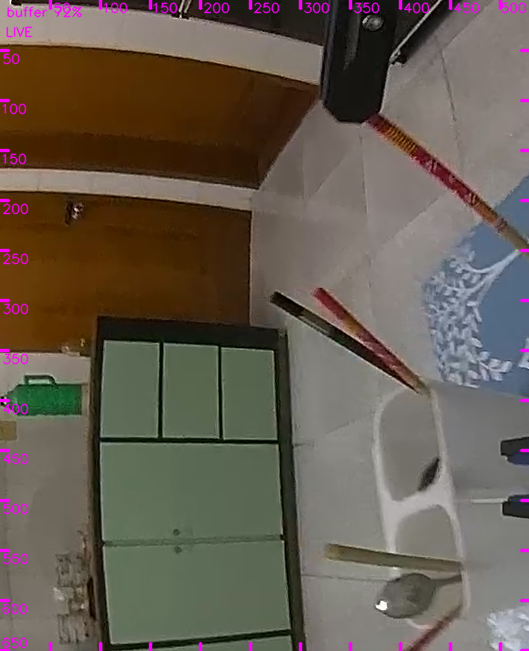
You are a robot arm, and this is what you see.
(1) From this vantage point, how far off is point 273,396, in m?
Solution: 2.26m from the camera.
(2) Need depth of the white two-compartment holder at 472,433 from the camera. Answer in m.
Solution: 0.32m or so.
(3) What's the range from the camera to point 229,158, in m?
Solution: 3.06m from the camera.
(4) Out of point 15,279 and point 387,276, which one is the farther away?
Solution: It would be point 15,279.
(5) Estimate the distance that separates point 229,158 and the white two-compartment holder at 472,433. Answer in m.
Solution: Roughly 2.93m in a straight line.
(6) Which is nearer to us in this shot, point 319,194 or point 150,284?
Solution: Point 319,194 is nearer.
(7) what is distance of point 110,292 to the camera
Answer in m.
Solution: Point 110,292 sits about 2.79m away.
